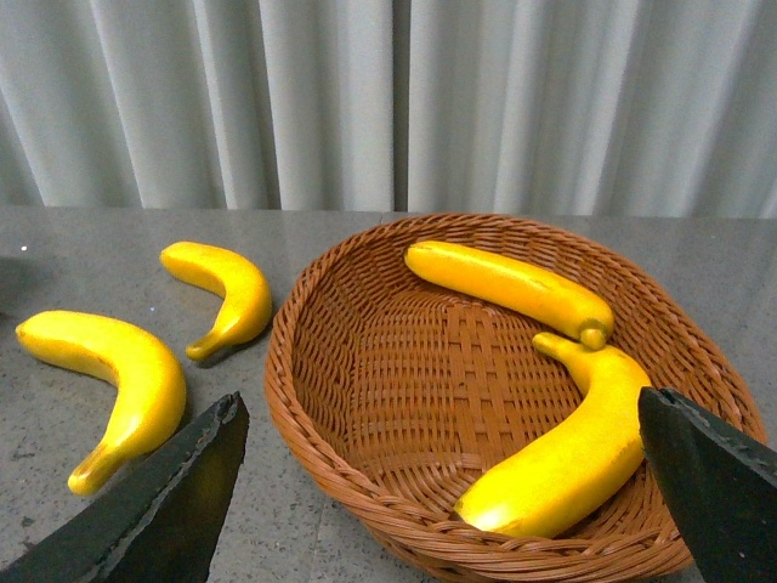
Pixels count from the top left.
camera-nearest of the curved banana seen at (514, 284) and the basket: the basket
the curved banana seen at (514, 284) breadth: 38 millimeters
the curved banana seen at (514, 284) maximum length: 170 millimeters
